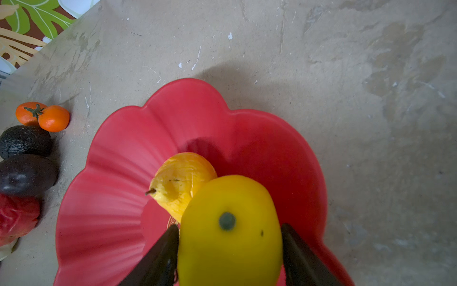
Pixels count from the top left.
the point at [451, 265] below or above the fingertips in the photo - Below.
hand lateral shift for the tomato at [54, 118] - 28.7 centimetres to the left.
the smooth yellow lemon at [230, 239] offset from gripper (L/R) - 0.2 centimetres to the right.
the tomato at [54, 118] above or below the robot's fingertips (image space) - Above.
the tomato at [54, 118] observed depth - 26.7 centimetres.
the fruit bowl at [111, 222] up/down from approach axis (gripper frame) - 6.6 centimetres down.
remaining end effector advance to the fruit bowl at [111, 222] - 6.1 centimetres.
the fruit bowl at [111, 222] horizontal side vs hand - Left.
